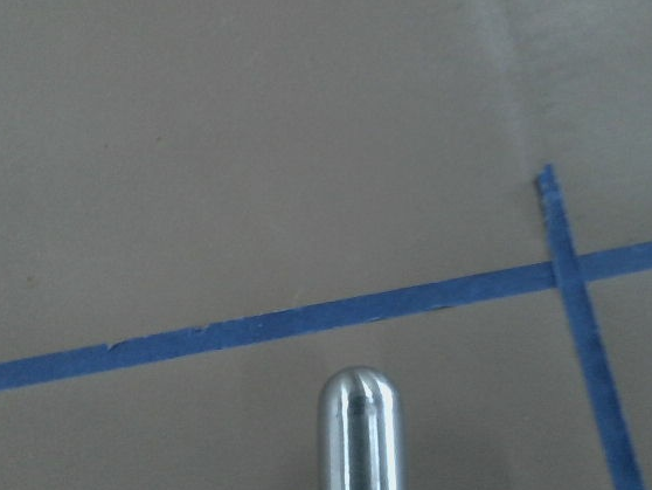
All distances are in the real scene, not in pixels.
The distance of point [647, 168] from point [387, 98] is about 10.2 cm.
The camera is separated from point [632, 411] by 18.3 cm.
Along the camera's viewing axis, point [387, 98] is 21.7 cm out.
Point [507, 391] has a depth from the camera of 18.6 cm.
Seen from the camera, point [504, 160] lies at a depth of 20.8 cm.
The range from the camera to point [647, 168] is 20.5 cm.
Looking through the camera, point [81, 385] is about 19.3 cm away.
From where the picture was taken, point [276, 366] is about 19.2 cm away.
